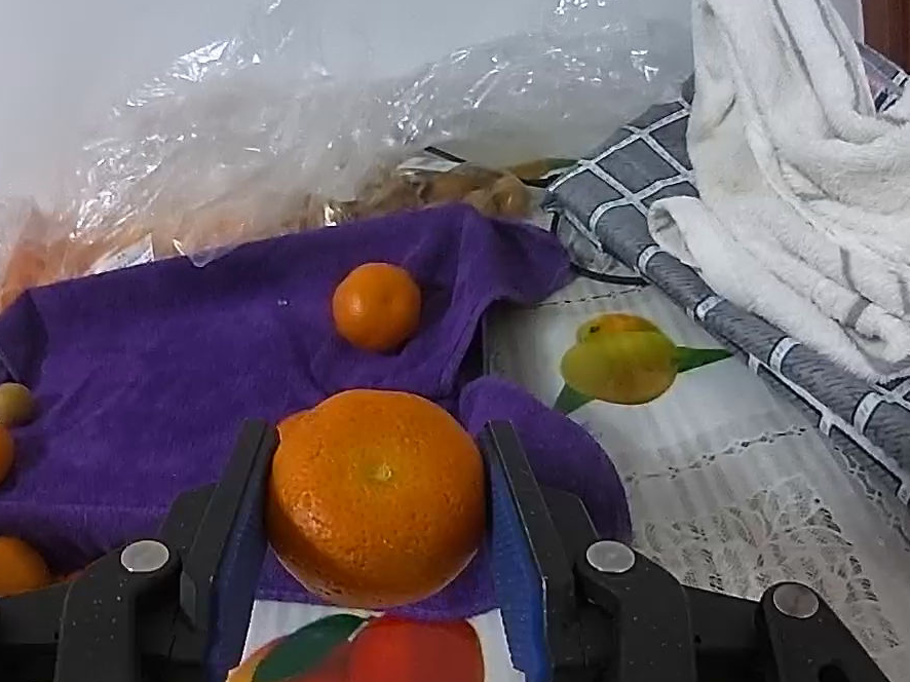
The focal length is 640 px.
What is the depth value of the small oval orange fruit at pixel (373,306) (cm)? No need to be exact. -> 29 centimeters or so.
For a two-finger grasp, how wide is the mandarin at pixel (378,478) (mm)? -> My estimate is 36 millimeters.
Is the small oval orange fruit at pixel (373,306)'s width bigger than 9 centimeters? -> no
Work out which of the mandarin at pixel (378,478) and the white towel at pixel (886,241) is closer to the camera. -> The mandarin is nearer the lens.
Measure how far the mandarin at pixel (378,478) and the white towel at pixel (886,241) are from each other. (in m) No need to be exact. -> About 0.20 meters apart.
